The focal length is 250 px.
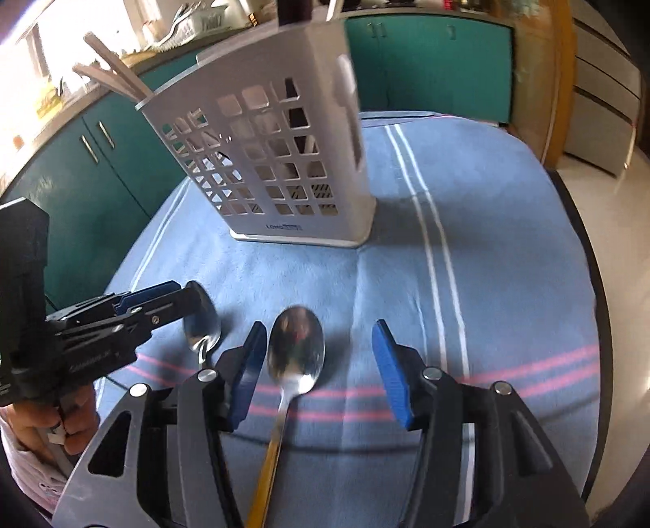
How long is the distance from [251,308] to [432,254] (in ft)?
0.466

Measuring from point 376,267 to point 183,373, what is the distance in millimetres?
169

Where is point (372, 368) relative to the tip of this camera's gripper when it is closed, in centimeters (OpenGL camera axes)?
(2.9, -2.6, -0.8)

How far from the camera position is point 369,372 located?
13.6 centimetres

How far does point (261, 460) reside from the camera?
0.113 m

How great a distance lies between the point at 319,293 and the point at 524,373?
0.503 ft

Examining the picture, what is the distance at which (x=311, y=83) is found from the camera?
94 millimetres

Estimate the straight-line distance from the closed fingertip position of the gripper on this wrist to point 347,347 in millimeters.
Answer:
29

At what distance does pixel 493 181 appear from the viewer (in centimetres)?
20.0

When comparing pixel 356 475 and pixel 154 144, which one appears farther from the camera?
pixel 154 144

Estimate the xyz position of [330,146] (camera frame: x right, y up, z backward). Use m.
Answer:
(0.005, 0.064, -0.125)

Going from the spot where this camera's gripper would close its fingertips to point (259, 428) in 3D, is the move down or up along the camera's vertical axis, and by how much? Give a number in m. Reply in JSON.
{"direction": "down", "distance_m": 0.065}

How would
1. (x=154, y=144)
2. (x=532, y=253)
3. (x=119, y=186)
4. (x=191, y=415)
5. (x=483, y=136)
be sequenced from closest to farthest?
(x=191, y=415) → (x=532, y=253) → (x=483, y=136) → (x=119, y=186) → (x=154, y=144)

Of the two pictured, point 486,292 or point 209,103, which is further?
point 486,292

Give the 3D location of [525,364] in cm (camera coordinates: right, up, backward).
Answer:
(12.6, -6.3, -10.7)

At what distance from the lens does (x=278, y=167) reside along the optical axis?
0.484 ft

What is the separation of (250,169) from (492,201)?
0.207 m

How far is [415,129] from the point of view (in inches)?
10.90

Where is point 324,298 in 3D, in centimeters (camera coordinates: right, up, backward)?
(0.2, -2.4, -17.5)

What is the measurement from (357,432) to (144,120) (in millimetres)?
842

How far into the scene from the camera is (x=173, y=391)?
69 millimetres

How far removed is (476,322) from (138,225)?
2.624ft

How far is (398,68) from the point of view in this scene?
3.857 ft

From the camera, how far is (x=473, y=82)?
1032 millimetres

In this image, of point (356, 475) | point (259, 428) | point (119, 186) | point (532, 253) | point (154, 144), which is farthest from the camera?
point (154, 144)

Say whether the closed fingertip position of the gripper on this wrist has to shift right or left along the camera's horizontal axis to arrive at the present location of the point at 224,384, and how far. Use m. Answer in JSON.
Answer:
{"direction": "left", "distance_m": 0.035}

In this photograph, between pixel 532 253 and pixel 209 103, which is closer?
pixel 209 103
